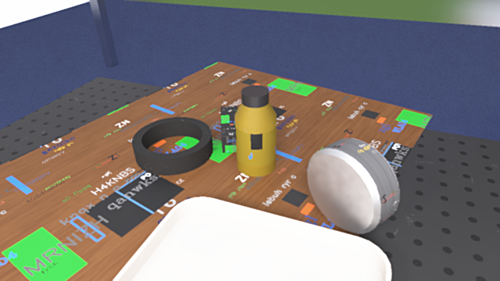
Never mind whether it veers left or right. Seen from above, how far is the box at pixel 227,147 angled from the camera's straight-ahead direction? Approx. 3°
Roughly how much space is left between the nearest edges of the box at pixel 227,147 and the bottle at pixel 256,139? Approx. 1.0 cm
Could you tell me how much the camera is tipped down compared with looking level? Approx. 33°
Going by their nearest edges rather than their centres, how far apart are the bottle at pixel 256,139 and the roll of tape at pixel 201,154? Approx. 3.7 cm
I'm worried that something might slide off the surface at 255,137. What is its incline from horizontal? Approx. 90°
